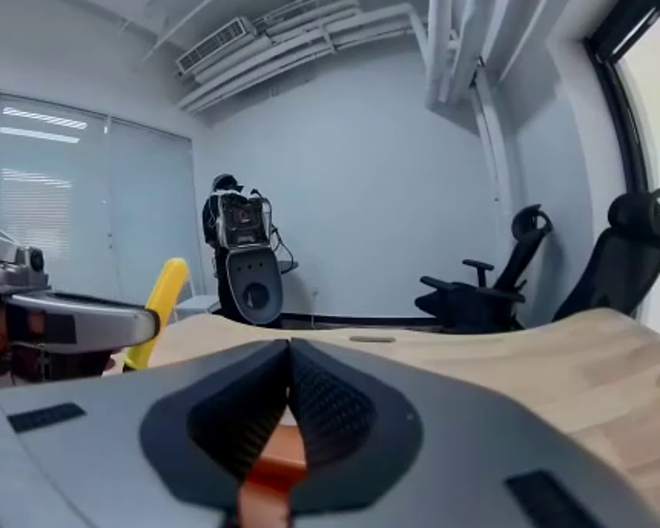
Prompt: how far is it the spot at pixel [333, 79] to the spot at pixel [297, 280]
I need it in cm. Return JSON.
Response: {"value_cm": 211.8}

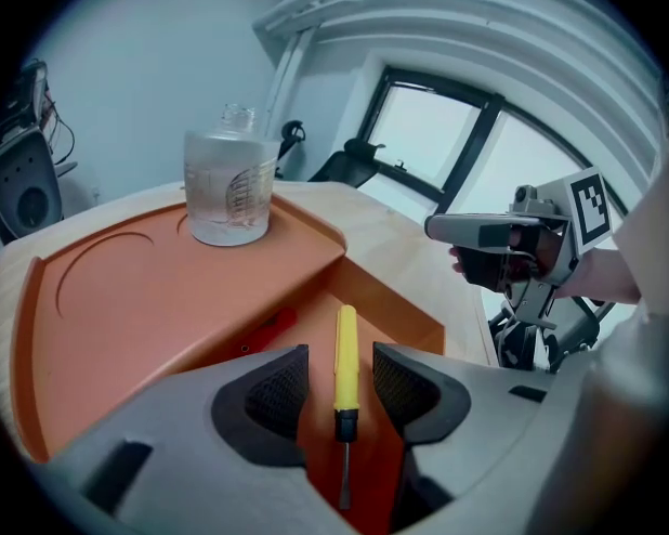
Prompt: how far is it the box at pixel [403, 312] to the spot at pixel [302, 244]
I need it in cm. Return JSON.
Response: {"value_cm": 11.2}

